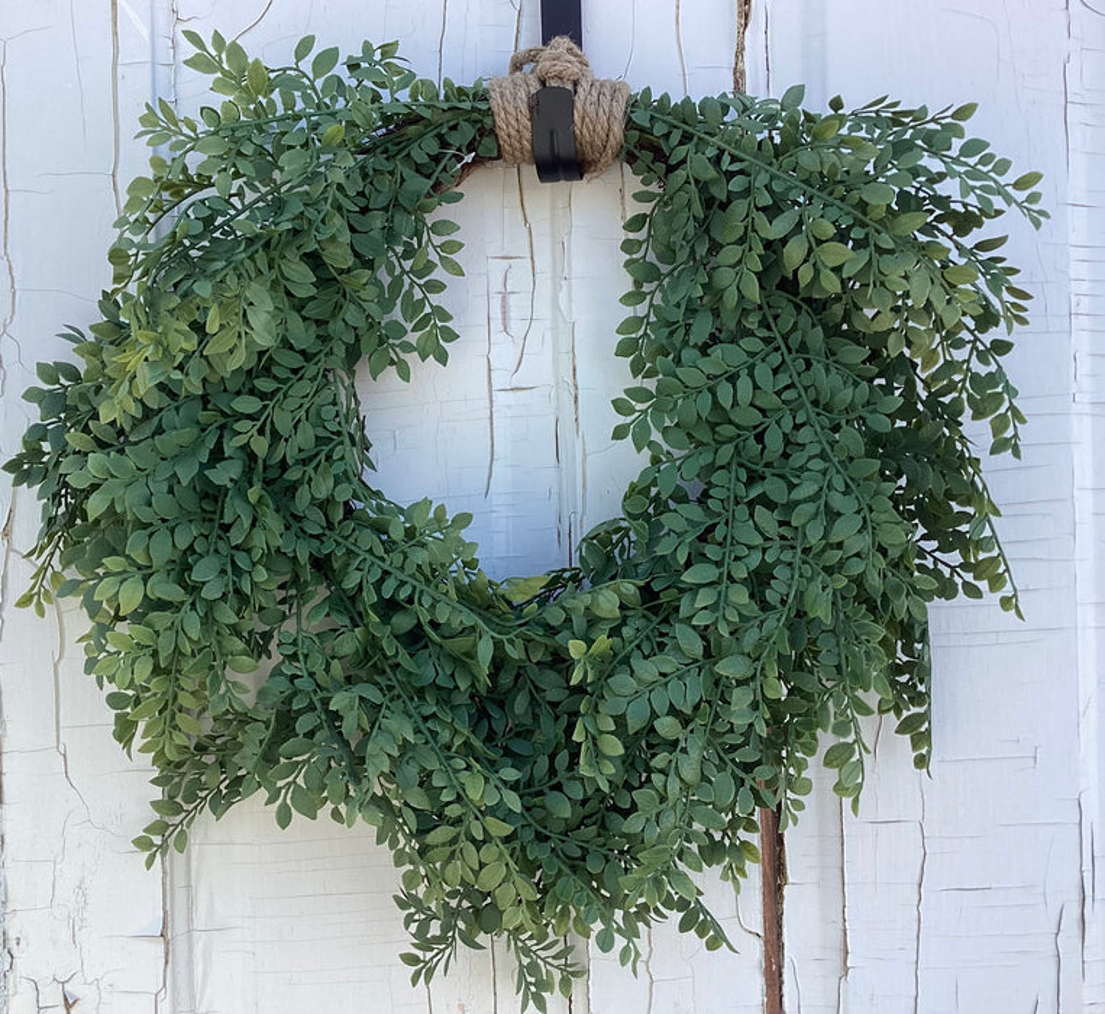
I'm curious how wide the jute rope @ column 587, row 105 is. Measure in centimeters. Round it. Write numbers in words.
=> Seven centimetres.
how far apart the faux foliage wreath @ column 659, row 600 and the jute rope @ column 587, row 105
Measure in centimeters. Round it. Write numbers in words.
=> Twenty-six centimetres.
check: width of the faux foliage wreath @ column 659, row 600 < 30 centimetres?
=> Nope.
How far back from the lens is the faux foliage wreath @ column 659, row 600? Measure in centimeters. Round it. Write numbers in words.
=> Eighty-five centimetres.
